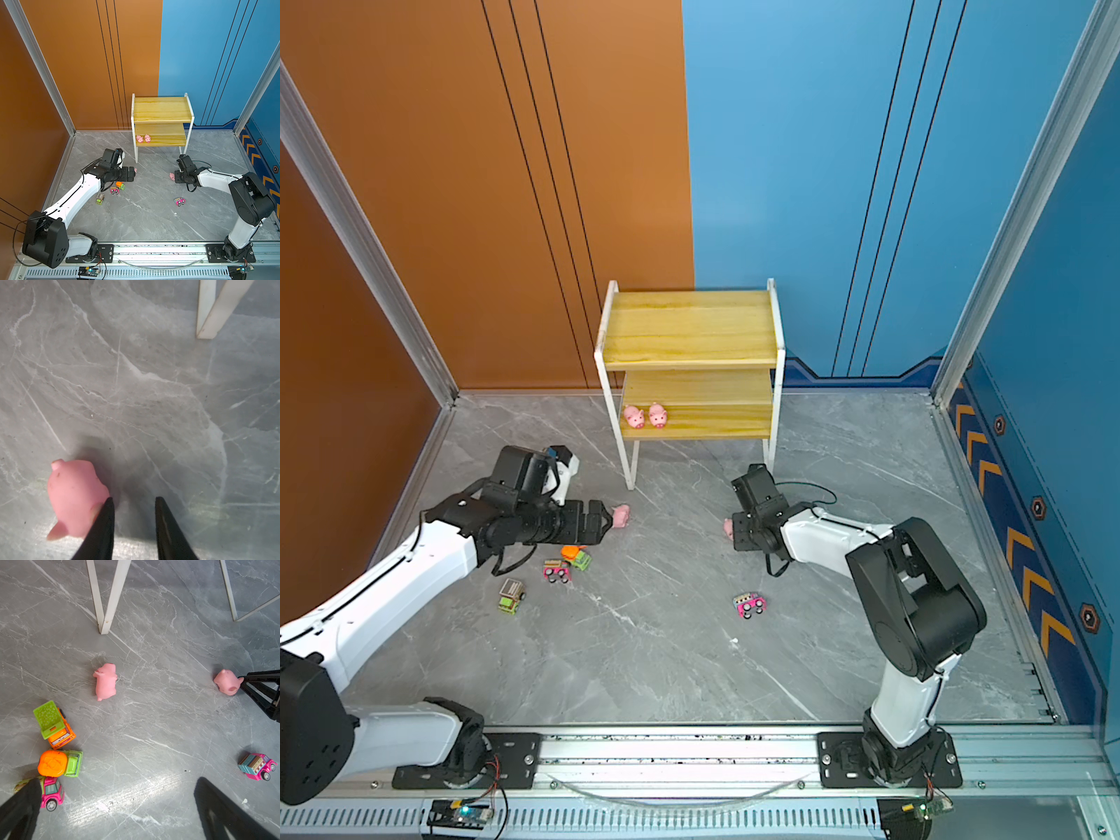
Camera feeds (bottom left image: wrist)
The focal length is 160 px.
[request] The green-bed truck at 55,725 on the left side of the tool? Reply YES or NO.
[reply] YES
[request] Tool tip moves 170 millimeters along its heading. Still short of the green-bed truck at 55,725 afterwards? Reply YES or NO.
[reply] NO
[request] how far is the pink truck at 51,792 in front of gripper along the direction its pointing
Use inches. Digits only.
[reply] 2
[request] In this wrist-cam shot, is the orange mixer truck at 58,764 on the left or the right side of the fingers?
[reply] left
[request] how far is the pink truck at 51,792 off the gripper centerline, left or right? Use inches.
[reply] left 3
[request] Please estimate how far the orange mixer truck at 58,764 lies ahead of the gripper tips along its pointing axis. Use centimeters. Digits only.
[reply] 6
